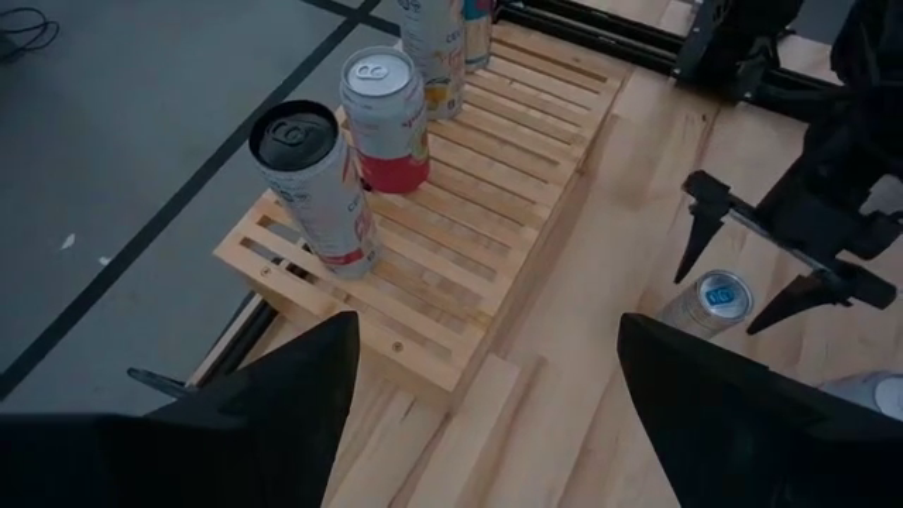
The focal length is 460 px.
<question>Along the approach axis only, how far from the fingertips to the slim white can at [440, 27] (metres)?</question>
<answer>0.325</answer>
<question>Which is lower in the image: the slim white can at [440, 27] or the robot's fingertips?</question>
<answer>the robot's fingertips</answer>
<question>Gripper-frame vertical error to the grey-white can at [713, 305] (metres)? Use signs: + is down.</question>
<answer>0.129</answer>
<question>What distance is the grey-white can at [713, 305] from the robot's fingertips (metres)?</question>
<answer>0.388</answer>
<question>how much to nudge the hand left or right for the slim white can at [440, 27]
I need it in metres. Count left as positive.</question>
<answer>0.023</answer>
